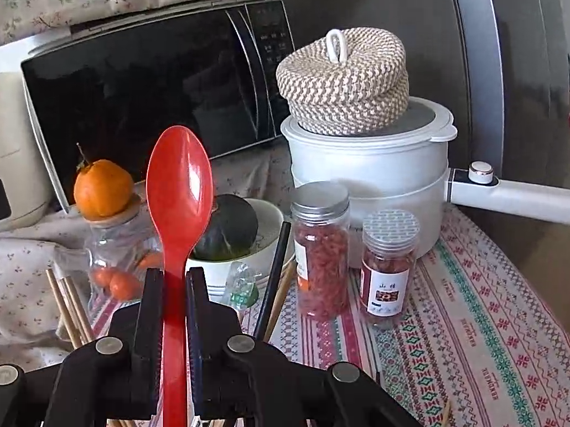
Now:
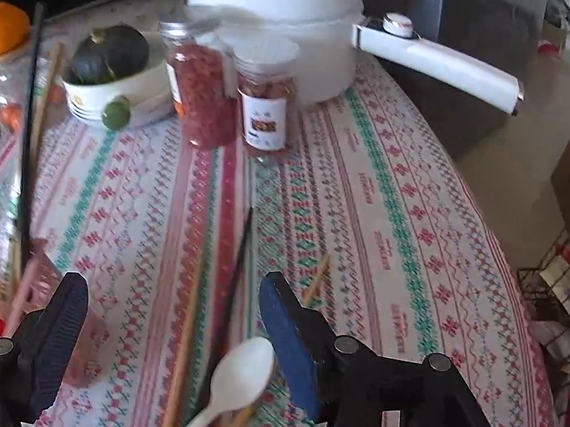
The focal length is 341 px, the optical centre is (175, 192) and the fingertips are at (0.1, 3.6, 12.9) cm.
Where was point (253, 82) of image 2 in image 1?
[380, 258]
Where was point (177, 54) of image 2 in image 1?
[309, 235]
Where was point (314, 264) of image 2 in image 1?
[439, 411]
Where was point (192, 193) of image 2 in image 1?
[321, 364]
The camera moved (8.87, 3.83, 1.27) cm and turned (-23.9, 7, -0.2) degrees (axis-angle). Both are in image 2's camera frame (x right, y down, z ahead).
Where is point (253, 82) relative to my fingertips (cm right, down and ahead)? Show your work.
Match in image 1: (380, 258)
Lens distortion: too large to triangulate
Depth ≈ 27.3 cm
Right of the camera ≈ 6.6 cm
Down from the camera ≈ -9.3 cm
Offset = (right, down, depth) − fingertips = (6.6, -9.3, 27.3) − (0.1, 3.6, 12.9) = (6.5, -12.9, 14.4) cm
Is that point where the fingertips would close? no
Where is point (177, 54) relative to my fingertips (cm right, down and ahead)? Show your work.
Match in image 1: (309, 235)
Lens distortion: too large to triangulate
Depth ≈ 29.5 cm
Right of the camera ≈ 0.2 cm
Down from the camera ≈ -12.7 cm
Offset = (right, down, depth) − fingertips = (0.2, -12.7, 29.5) − (0.1, 3.6, 12.9) = (0.1, -16.3, 16.6) cm
Is that point where the fingertips would close? no
